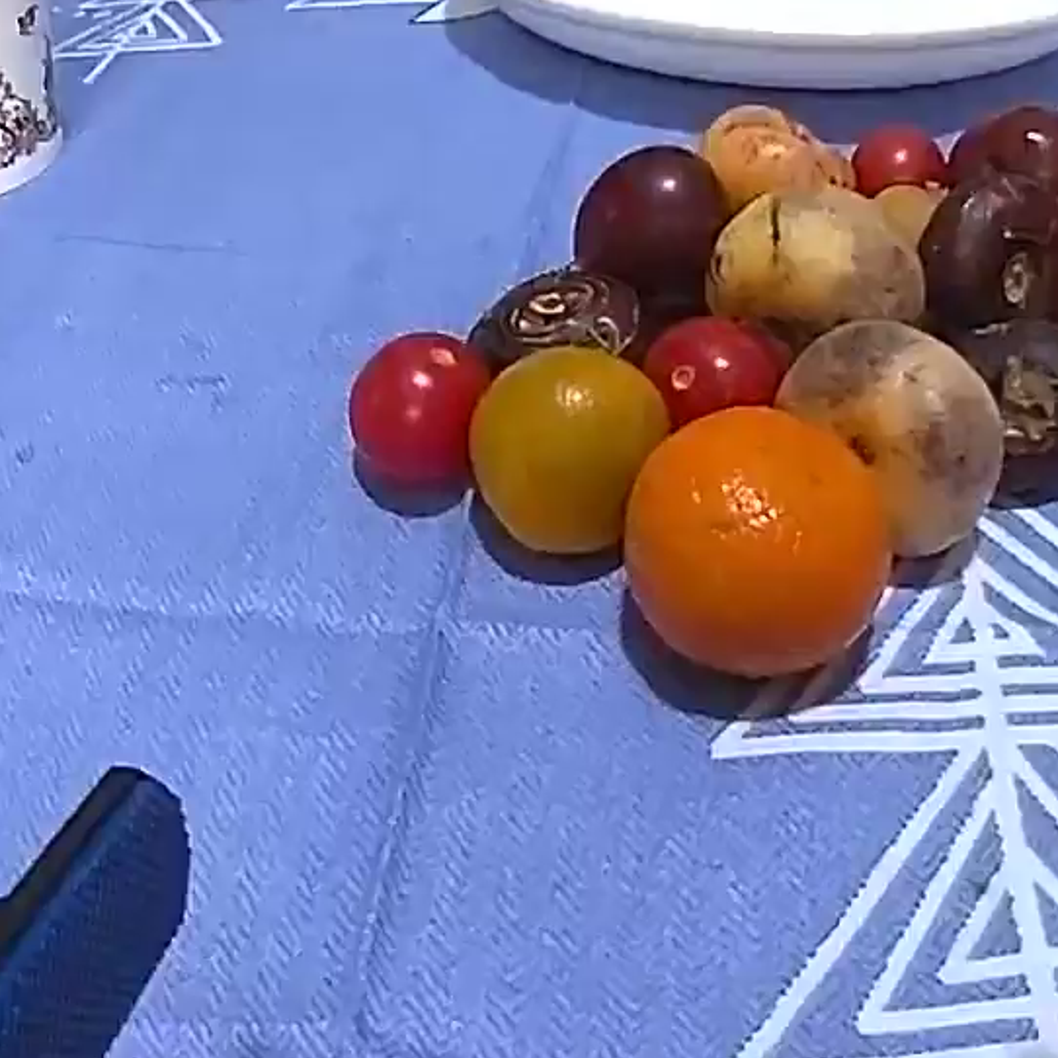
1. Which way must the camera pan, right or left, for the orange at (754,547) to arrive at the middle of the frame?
right
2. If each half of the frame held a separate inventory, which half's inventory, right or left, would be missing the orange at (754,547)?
left
